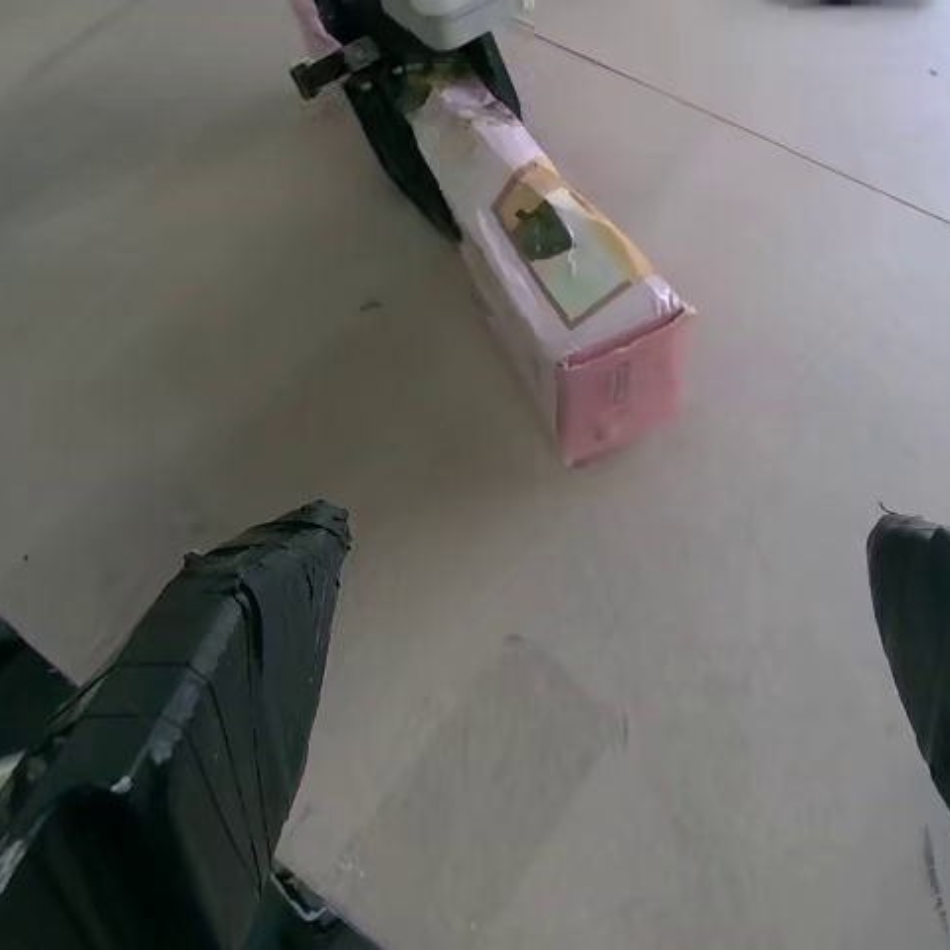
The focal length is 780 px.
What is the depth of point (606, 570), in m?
0.251
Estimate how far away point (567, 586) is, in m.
0.248
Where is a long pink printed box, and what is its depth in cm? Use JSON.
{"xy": [588, 325], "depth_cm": 23.6}
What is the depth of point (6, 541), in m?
0.254
